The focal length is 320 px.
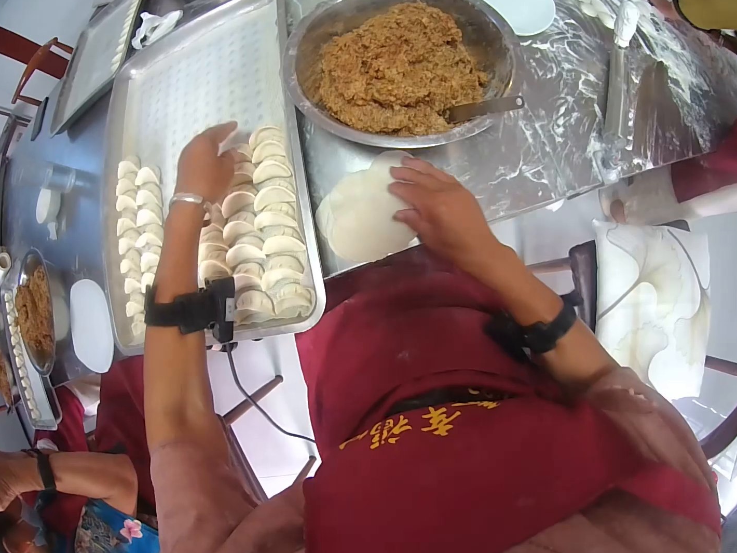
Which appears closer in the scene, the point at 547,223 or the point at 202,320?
the point at 202,320

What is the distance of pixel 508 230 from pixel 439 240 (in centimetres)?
75.2

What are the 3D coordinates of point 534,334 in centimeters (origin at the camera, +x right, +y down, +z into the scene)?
(16.9, 5.9, 29.1)

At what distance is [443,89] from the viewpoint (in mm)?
307

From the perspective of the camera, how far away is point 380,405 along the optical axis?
317 mm

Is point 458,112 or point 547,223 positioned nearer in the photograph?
point 458,112

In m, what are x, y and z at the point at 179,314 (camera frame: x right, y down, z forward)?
(-0.169, 0.033, 0.250)

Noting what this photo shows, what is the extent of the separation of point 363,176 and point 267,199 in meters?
0.124

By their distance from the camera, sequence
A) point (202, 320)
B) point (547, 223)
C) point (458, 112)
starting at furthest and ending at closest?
point (547, 223) → point (458, 112) → point (202, 320)

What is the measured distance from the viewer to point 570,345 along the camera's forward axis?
273 mm

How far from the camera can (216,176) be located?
29.1 centimetres

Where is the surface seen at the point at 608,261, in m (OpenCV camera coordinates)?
(0.439, -0.032, 0.464)

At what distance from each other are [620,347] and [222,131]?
709 mm

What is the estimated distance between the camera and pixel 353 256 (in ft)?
1.270

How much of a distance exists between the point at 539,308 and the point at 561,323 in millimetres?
31

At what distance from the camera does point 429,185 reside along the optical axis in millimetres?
319

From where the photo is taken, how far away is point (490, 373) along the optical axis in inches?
12.24

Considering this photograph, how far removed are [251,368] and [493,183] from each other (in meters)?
0.961

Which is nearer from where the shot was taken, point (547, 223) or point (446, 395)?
point (446, 395)

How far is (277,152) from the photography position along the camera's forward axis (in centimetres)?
38.7

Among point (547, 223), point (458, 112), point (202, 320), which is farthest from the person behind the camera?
point (547, 223)

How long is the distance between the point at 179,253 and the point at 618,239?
67.9 centimetres

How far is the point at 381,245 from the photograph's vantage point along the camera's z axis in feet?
1.246
